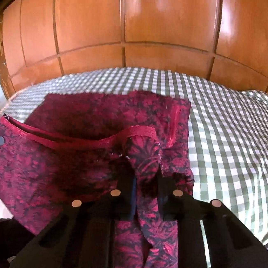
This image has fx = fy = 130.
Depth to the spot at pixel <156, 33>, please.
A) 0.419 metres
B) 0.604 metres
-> A
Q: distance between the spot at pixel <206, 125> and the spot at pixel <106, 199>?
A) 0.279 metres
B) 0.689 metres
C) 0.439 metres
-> A
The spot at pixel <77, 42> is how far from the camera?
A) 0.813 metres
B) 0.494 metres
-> B
